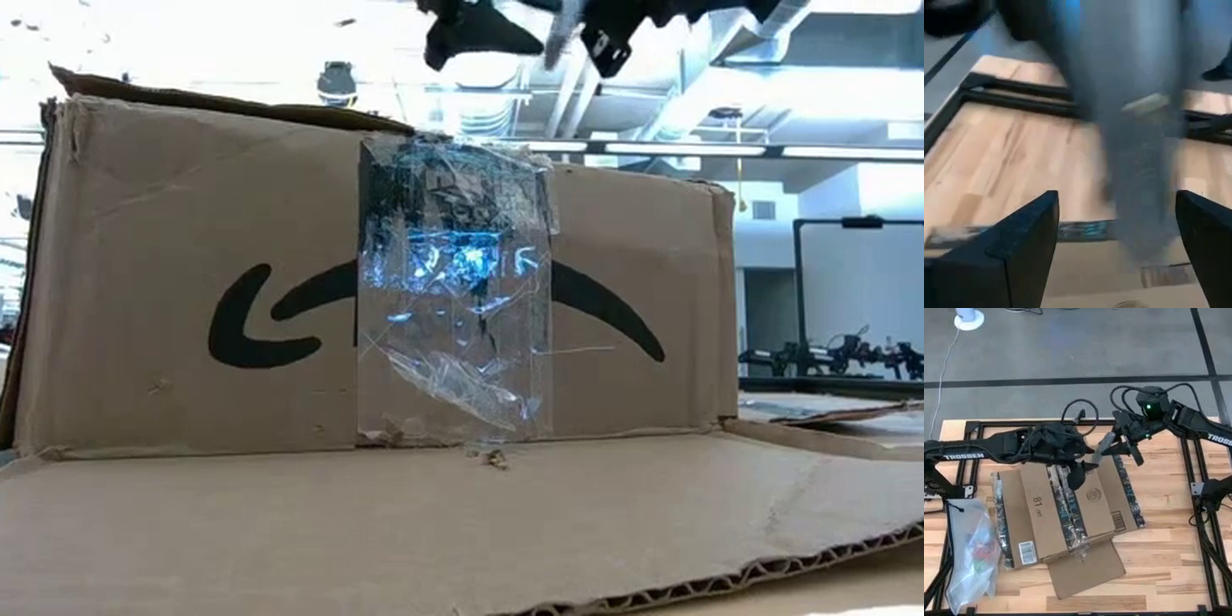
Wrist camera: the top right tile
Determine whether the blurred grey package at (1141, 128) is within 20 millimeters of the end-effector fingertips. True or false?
false
